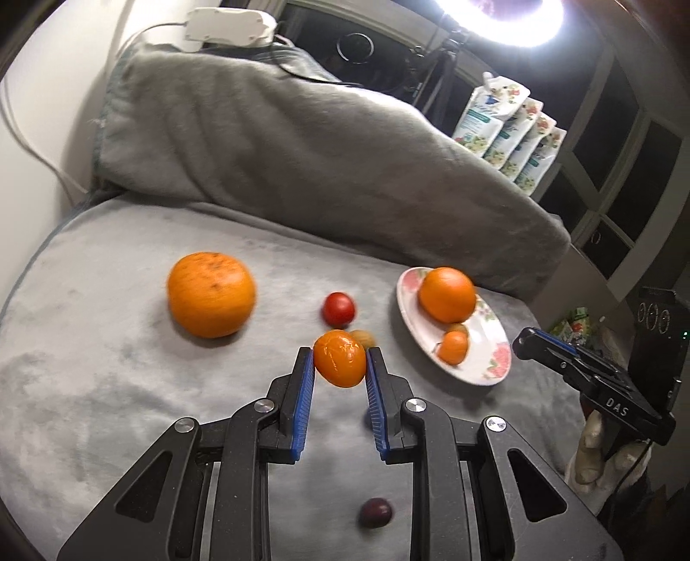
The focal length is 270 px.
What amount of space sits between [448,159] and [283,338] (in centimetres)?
28.2

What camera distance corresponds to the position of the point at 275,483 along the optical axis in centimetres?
13.3

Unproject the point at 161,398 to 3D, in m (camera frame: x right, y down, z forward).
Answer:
(-0.122, 0.076, 0.139)

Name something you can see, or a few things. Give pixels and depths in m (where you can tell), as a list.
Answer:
- small tangerine (340, 364): 0.111 m
- grey blanket (108, 389)

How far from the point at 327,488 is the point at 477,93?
0.72 metres

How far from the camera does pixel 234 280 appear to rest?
7.21 inches

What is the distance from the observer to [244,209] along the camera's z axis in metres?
0.32

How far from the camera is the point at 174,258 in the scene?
22.8 centimetres

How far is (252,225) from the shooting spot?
320 mm

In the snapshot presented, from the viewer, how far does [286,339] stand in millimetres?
223

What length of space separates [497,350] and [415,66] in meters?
0.43

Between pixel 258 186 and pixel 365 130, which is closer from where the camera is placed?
pixel 365 130

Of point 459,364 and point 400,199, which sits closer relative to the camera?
point 459,364

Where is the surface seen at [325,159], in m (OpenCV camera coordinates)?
(-0.016, -0.141, 0.271)

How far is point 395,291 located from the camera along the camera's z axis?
1.094 feet

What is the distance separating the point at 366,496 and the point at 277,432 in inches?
5.18

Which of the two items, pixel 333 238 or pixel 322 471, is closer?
pixel 322 471

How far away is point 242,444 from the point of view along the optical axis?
0.201 ft
